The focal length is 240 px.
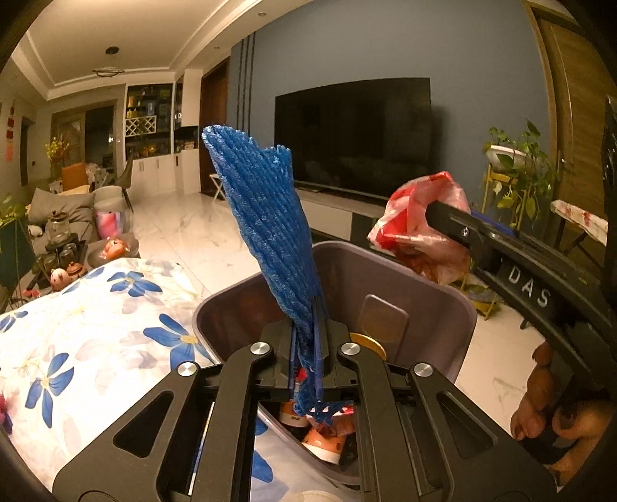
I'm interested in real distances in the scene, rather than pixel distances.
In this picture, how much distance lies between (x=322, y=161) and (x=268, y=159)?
1796mm

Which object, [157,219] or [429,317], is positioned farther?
[157,219]

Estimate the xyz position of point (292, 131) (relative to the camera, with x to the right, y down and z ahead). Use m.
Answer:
(-0.127, -1.012, 1.902)

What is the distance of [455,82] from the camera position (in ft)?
3.293

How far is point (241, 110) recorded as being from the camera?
2628mm

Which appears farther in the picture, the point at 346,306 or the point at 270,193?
the point at 346,306

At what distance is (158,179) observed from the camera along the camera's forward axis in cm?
389.3

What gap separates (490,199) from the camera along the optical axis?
94.0 centimetres

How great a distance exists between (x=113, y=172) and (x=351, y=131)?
4.513 meters

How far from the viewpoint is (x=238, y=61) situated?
2417 millimetres

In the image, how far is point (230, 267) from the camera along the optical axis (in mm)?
1496

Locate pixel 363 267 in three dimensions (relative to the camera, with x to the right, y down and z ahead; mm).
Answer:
(78, 29, 319)

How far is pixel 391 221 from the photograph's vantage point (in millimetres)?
155

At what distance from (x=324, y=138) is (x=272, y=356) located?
6.065 ft

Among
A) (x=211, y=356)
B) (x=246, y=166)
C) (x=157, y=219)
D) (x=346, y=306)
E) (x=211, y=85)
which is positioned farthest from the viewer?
(x=211, y=85)

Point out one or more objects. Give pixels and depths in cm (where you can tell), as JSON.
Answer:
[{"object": "grey trash bin", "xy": [459, 309], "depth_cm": 22.0}, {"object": "blue-flowered white cloth", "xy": [89, 332]}, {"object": "bag", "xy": [420, 228], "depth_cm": 14.2}, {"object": "blue foam net sleeve", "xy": [266, 224]}]

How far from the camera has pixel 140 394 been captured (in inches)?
5.12

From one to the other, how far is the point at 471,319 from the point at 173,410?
25.7 centimetres
